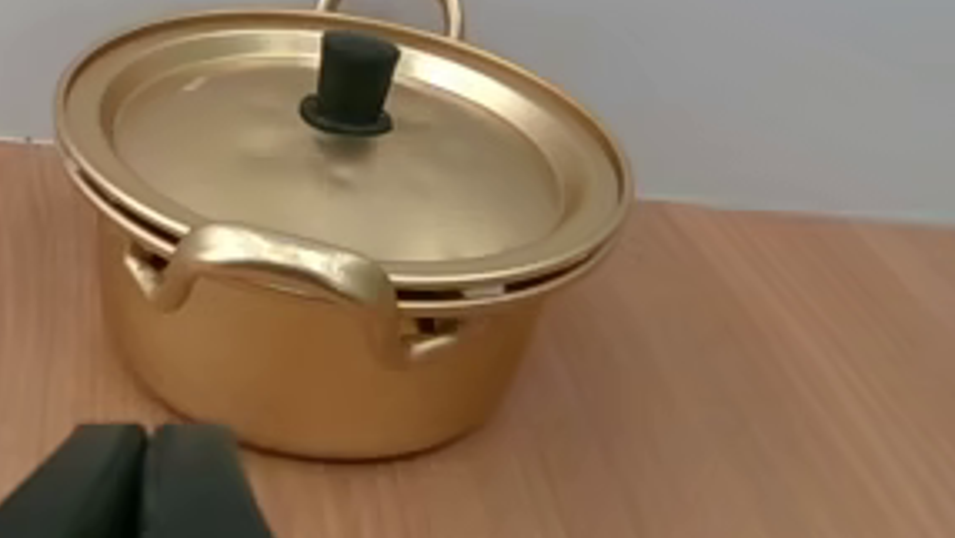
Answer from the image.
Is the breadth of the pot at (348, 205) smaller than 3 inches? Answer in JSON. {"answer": false}
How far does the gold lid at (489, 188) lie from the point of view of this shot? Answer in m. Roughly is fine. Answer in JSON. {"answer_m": 0.37}
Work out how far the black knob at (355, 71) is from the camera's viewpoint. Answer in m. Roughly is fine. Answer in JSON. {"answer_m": 0.37}
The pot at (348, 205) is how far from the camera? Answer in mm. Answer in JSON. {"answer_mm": 342}
